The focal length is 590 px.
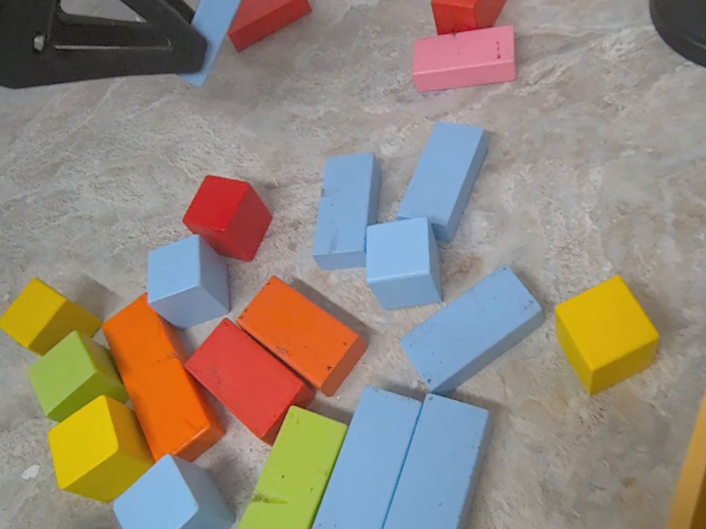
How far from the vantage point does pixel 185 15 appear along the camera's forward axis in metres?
0.289

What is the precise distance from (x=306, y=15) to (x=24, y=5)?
0.222 m

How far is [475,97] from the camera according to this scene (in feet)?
1.141

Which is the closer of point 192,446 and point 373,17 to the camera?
point 192,446

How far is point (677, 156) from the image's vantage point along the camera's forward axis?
0.282 metres

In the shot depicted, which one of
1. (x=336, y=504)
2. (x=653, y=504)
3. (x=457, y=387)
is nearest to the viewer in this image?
(x=653, y=504)

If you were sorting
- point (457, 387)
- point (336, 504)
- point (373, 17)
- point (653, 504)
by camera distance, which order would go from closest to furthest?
point (653, 504), point (336, 504), point (457, 387), point (373, 17)

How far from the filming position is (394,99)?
37.0 centimetres

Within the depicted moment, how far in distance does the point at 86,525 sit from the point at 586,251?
0.883 feet

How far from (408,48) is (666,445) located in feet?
0.901

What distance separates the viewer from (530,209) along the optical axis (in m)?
0.298

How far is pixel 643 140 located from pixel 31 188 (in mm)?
404

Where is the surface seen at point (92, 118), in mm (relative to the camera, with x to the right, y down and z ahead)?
(-188, -101, 461)

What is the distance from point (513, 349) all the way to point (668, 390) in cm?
6.8

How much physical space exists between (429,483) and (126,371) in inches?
6.63

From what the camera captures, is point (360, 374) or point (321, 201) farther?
point (321, 201)

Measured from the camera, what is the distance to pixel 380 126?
36.1 centimetres

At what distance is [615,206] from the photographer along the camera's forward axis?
28.2 centimetres

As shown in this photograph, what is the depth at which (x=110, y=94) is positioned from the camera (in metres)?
0.468

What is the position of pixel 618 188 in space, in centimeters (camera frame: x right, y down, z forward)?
(13.7, -3.6, 28.5)

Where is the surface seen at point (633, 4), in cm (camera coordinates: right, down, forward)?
(17.4, -14.9, 34.1)

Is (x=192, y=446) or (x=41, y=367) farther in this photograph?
(x=41, y=367)

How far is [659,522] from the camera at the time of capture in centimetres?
21.3
